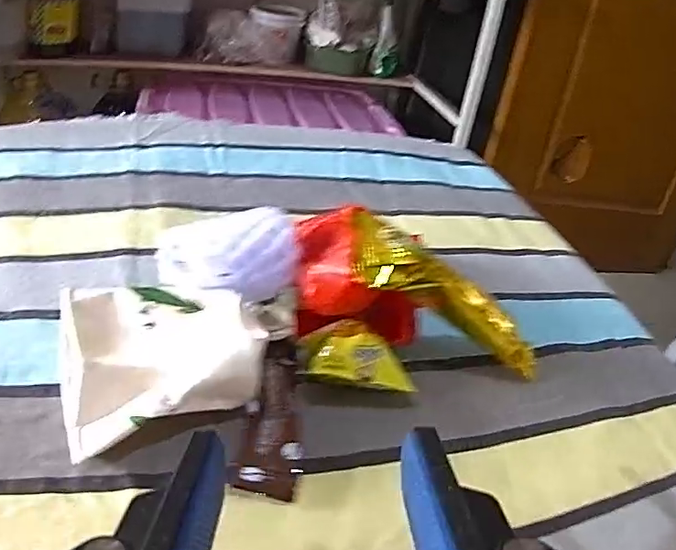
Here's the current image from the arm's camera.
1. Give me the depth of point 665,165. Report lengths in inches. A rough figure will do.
Close to 54 in.
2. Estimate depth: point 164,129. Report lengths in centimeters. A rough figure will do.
Somewhere near 46 cm.
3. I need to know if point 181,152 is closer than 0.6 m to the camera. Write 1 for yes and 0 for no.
1
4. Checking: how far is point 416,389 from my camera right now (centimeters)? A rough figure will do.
Roughly 27 cm from the viewpoint.
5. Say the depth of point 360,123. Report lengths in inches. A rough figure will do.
46 in from the camera.
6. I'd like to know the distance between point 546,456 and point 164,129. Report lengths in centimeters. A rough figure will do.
The distance is about 39 cm.
